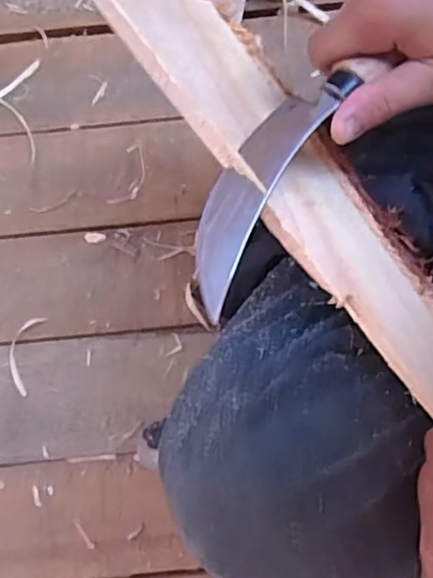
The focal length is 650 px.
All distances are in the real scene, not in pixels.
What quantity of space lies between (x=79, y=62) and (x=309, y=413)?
40.5cm

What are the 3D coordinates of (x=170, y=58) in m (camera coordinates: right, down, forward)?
(-0.021, -0.108, 0.306)

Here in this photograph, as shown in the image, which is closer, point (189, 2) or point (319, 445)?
point (319, 445)

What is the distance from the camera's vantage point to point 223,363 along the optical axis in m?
0.312

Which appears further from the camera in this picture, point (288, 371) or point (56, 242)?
point (56, 242)

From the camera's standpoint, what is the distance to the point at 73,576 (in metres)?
0.498

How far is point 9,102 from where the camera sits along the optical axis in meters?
0.561

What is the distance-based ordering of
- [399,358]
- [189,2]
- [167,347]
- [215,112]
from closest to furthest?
[399,358], [215,112], [189,2], [167,347]

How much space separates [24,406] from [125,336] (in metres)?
0.095

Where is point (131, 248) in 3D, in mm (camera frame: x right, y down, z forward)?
(-69, -33, 537)

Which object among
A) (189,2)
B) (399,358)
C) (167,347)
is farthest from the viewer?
(167,347)

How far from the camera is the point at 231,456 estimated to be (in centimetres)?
27.7

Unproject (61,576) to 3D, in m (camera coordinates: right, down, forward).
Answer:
(-0.117, 0.217, 0.499)

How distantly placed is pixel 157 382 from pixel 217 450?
235 mm

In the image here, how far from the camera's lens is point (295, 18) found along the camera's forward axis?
0.553m

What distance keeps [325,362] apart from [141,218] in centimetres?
28.4

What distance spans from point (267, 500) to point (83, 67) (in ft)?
1.384

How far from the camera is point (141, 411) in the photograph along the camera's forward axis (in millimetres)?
508

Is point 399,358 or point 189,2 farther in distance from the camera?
point 189,2

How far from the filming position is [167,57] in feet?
1.000

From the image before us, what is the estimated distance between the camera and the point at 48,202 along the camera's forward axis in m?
0.547

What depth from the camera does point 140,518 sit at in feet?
1.641

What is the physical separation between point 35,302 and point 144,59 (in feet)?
0.932
